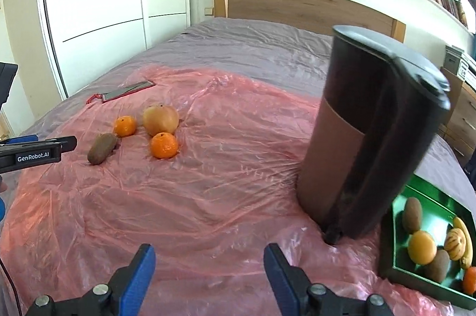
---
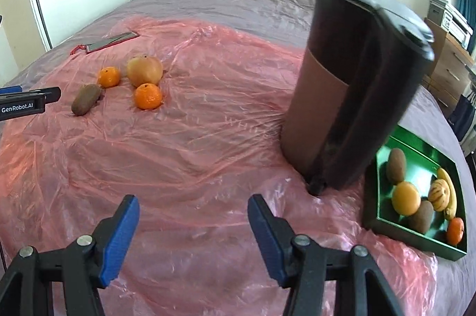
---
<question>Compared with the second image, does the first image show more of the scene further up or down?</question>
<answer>up</answer>
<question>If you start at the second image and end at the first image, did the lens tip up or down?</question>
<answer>up</answer>
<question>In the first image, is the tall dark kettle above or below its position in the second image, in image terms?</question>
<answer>below</answer>
